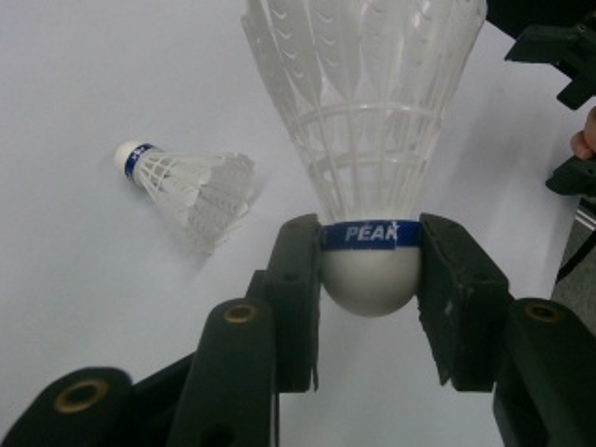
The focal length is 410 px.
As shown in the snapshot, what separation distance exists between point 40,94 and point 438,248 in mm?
284

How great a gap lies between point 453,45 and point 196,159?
16.4cm

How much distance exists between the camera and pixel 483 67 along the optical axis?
1.222 ft

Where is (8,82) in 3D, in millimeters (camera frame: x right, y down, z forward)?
(-183, -89, 270)

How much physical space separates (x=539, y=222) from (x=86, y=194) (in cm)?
33.1

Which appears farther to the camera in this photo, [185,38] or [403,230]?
[185,38]

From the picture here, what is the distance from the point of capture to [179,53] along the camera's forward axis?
1.012ft

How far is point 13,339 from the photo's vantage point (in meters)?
0.216

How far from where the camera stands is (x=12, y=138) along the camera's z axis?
10.09 inches

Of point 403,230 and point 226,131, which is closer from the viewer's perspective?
point 403,230

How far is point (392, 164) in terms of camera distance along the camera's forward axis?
0.091 metres

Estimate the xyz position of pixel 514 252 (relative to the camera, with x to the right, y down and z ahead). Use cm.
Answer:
(16.8, 2.2, 30.0)

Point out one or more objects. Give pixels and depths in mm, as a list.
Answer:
- held shuttlecock [369, 176]: 91 mm

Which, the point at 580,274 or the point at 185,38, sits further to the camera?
the point at 580,274

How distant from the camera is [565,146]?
35.6 cm

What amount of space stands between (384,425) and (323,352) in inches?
2.18

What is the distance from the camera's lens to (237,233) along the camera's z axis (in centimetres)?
26.2

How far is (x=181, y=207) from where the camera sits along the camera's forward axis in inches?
8.32
